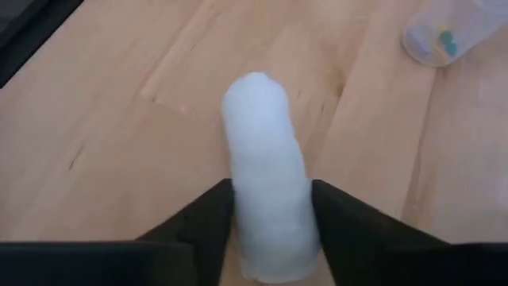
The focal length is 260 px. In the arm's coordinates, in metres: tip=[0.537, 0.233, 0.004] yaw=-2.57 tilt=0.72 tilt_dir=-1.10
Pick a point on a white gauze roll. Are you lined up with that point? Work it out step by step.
White gauze roll: pixel (267, 183)
Going straight down, the gripper lands at: (277, 188)
Error right in the image ≈ -0.006 m
Error up in the image ≈ 0.000 m
Image right, in the arm's axes = (cos(yaw), sin(yaw)) = (cos(-2.57), sin(-2.57)) = (-0.841, -0.541)
Image up, in the arm's axes = (-sin(yaw), cos(yaw)) = (0.541, -0.841)
Move = error right × image right + error up × image up = -0.006 × (-0.841, -0.541) + 0.000 × (0.541, -0.841) = (0.005, 0.003) m
New position = tip + move = (0.537, 0.233) + (0.005, 0.003) = (0.542, 0.236) m
Distance to move = √(0.005² + 0.003²) = 0.006 m
Lined up (within 0.02 m)? 0.006 < 0.02, so yes
